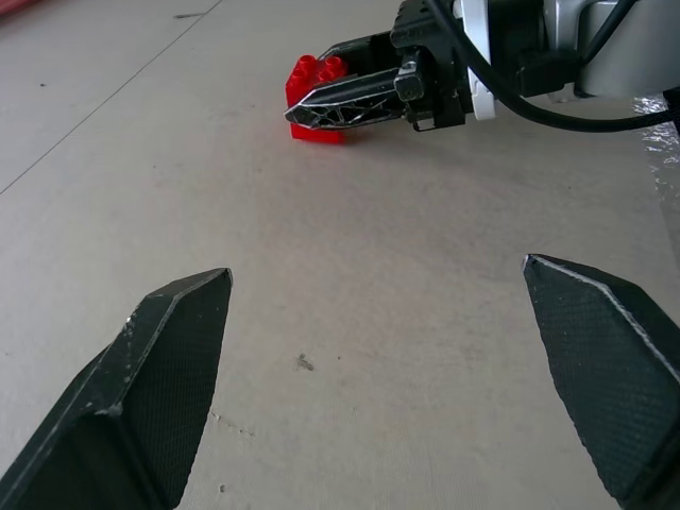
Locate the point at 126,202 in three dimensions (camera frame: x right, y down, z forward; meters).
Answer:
(-0.124, -0.031, 0.242)

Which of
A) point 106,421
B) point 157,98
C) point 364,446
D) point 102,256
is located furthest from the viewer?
point 157,98

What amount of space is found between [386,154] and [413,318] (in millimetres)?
115

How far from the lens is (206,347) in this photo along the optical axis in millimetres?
85

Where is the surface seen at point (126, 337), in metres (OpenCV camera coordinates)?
(-0.034, 0.013, 0.067)

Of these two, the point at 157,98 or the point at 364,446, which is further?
the point at 157,98

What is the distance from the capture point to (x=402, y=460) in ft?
0.49

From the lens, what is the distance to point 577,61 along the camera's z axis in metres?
0.17

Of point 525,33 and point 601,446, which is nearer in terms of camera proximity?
point 601,446

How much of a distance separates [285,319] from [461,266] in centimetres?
8.8

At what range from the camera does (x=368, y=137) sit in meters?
0.27

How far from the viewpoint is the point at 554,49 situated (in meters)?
0.18

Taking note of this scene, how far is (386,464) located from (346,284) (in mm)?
81

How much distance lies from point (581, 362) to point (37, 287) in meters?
0.23

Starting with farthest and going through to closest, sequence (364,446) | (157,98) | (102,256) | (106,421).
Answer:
1. (157,98)
2. (102,256)
3. (364,446)
4. (106,421)

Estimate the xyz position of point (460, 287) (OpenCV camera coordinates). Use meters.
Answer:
(0.056, 0.014, 0.196)

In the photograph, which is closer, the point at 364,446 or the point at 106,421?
the point at 106,421

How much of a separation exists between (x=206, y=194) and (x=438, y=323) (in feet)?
0.49

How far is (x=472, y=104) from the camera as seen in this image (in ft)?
0.65

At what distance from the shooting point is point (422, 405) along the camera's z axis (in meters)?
0.16

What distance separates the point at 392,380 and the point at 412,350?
0.02 meters

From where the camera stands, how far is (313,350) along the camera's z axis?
178 mm

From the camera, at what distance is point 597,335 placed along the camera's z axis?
0.07m
